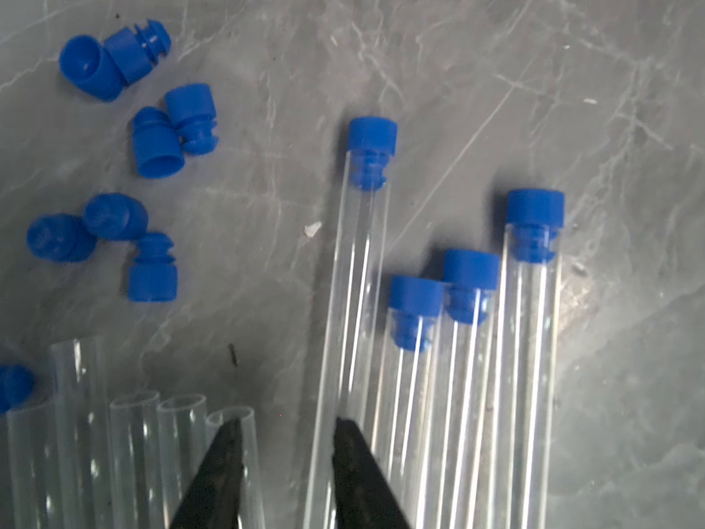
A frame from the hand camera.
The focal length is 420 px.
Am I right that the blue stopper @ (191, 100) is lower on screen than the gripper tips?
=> no
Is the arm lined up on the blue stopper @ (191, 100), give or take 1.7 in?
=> no
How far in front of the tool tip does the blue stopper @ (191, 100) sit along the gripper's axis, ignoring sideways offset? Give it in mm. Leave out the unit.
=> 74
